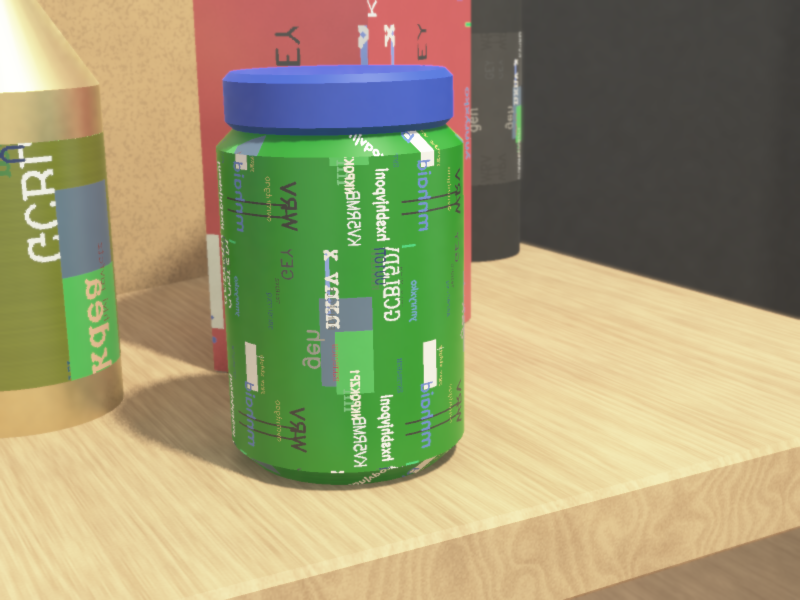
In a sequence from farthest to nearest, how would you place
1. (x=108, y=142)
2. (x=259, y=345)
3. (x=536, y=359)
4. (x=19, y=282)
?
(x=108, y=142), (x=536, y=359), (x=19, y=282), (x=259, y=345)

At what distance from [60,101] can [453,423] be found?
150mm

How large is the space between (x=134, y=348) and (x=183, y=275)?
0.388 ft

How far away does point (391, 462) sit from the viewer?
1.004 ft

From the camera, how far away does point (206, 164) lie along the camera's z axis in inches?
15.53

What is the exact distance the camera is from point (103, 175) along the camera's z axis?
36.4 centimetres

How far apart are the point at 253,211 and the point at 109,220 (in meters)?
0.10

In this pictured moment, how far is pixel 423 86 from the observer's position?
0.959ft

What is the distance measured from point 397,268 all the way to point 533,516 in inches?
2.86

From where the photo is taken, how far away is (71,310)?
353mm

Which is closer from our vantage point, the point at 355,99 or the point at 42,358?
the point at 355,99

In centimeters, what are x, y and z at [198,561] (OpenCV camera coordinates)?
(-4.7, 6.1, 26.9)

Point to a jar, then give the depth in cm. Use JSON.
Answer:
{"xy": [343, 269], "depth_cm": 29.1}

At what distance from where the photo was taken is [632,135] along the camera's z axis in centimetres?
295.6

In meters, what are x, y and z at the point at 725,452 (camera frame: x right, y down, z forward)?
(0.094, 0.044, 0.329)

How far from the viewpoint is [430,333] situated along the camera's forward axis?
12.00 inches

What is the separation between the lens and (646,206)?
2992 mm
